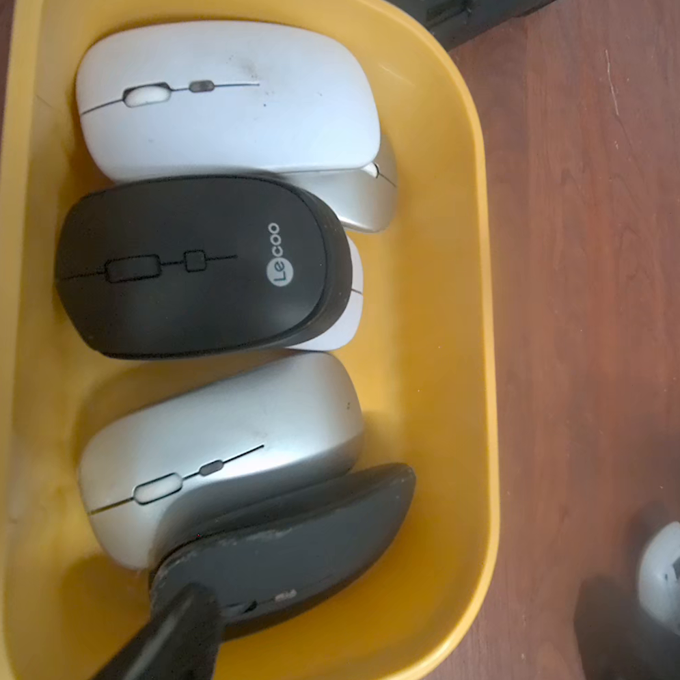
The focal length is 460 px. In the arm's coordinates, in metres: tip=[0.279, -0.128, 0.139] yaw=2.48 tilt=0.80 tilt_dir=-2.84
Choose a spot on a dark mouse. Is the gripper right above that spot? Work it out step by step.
Dark mouse: at (304, 544)
Spot straight below the gripper: (289, 519)
Gap right in the picture: about 0.005 m
Gap up in the picture: about -0.009 m
Picture right, in the arm's axes = (cos(yaw), sin(yaw)) = (cos(2.48), sin(2.48)) = (-0.789, 0.614)
Picture up, in the arm's axes = (-sin(yaw), cos(yaw)) = (-0.614, -0.789)
Move = gap right * picture right + gap up * picture up = 0.005 * (-0.789, 0.614) + (-0.009) * (-0.614, -0.789) = (0.002, 0.010) m
Goal = tip + move = (0.279, -0.128) + (0.002, 0.010) = (0.281, -0.118) m
Length of the move = sqrt(0.002^2 + 0.010^2) = 0.010 m
Lined up (within 0.02 m)? 0.010 < 0.02, so yes
